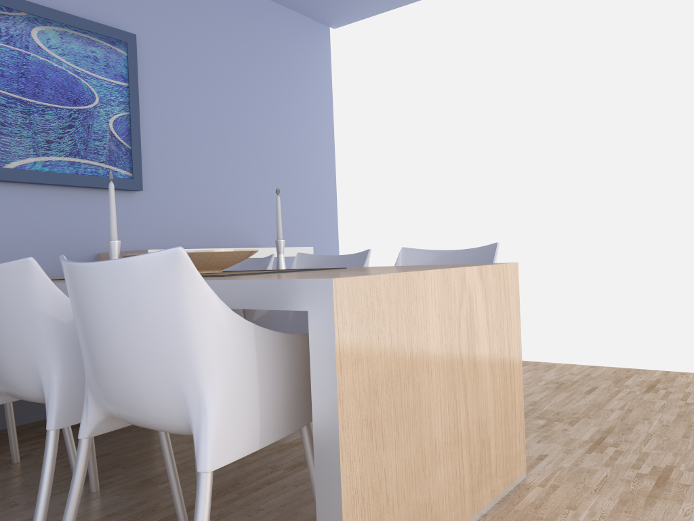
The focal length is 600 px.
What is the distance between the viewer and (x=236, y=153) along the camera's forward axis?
13.7 ft

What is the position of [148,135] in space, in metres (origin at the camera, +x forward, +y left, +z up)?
(3.60, 1.19, 0.75)

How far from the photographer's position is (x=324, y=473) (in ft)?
4.05

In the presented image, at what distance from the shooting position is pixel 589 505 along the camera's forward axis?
1.77m

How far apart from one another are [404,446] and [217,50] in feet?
11.1

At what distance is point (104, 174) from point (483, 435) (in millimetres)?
2509

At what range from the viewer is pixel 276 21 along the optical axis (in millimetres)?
4529

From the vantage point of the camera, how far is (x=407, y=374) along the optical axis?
4.67 feet

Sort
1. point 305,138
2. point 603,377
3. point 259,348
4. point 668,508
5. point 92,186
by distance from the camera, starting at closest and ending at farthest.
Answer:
point 259,348 → point 668,508 → point 92,186 → point 603,377 → point 305,138

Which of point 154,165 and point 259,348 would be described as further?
point 154,165

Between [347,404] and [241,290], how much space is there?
0.36 m

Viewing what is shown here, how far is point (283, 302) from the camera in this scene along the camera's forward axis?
1288 mm

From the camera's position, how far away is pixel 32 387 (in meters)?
1.54

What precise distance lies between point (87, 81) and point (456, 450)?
275 cm

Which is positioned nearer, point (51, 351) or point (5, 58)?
point (51, 351)

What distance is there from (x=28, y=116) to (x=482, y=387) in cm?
255

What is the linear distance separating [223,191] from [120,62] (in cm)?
104

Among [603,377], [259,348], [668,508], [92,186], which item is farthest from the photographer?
[603,377]

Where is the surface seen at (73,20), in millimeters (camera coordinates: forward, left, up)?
(3167, 1441, 1266)

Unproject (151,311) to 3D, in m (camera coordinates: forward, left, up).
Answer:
(1.15, 0.37, -0.10)

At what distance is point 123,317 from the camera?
3.84 feet

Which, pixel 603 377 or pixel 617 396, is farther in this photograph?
pixel 603 377

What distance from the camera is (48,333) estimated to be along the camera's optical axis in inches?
58.8
